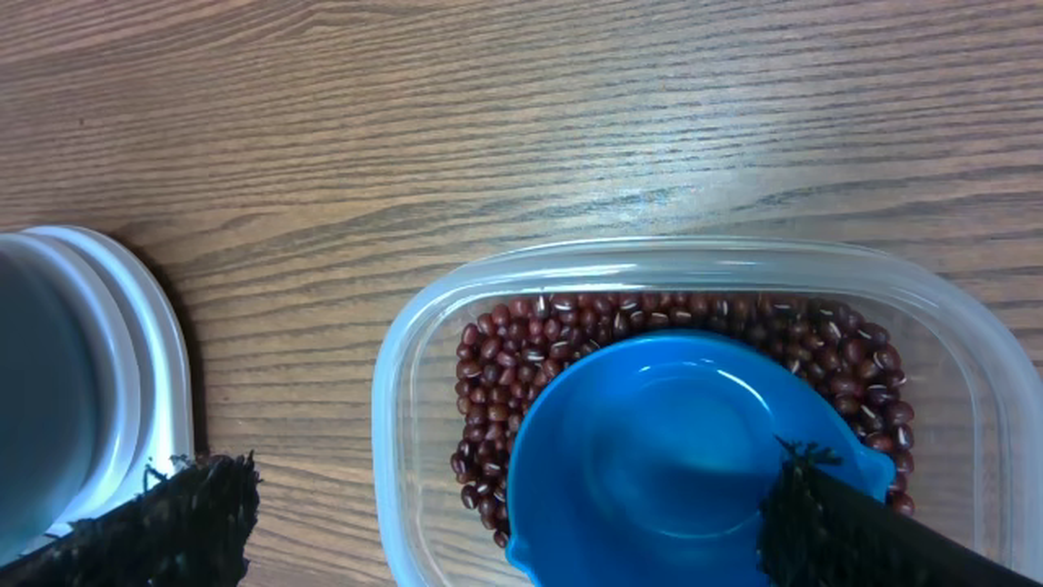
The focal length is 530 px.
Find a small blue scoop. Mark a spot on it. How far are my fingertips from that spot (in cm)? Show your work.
Where the fingertips would meet: pixel (516, 485), depth ≈ 9.5 cm
Small blue scoop: pixel (649, 455), depth ≈ 15.0 cm
Forward = object depth - fingertip depth = 15.0 - 9.5 = 5.5 cm
Right of the fingertips ≈ 3.8 cm
Down from the fingertips ≈ 1.2 cm
Total distance = √(forward² + right² + down²) = √(5.5² + 3.8² + 1.2²) = 6.8 cm
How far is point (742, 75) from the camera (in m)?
0.185
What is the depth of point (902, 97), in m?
0.171
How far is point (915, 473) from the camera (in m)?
0.177
